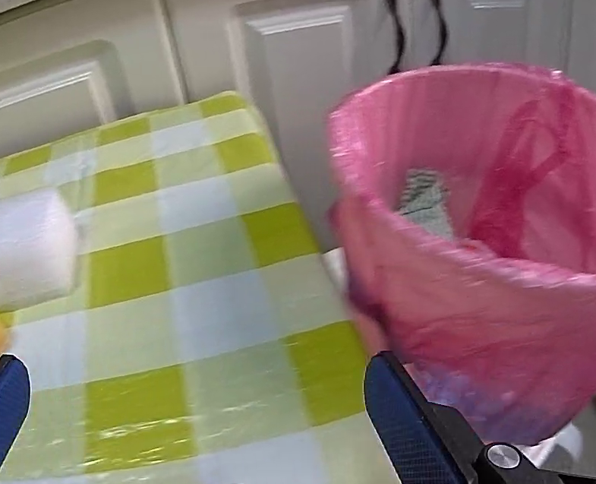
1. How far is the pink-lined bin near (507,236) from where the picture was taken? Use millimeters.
about 411mm
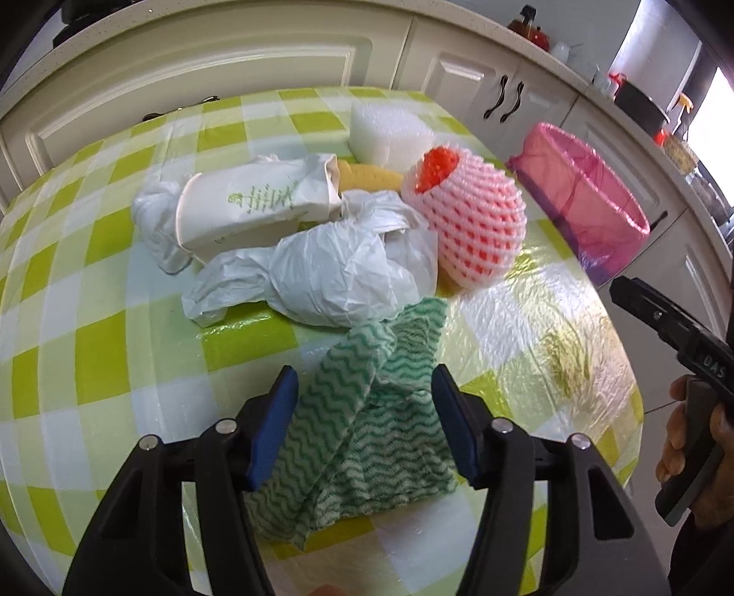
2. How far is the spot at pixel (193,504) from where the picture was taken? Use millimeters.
about 101mm
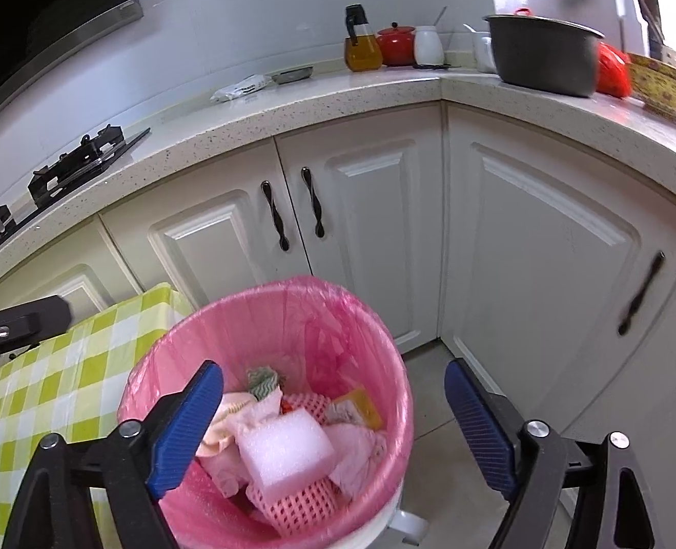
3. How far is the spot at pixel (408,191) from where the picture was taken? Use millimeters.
about 561mm
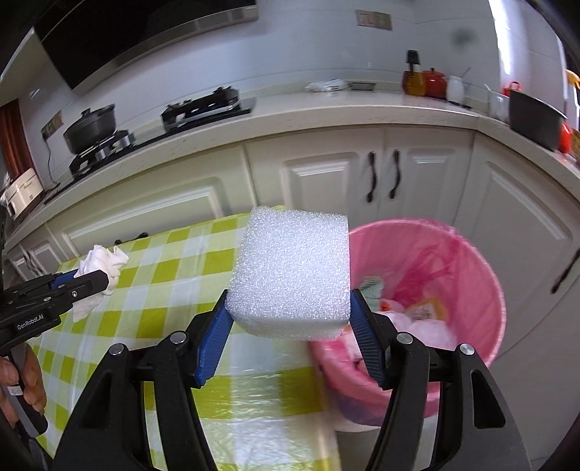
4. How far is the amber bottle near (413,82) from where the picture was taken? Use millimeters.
about 556mm
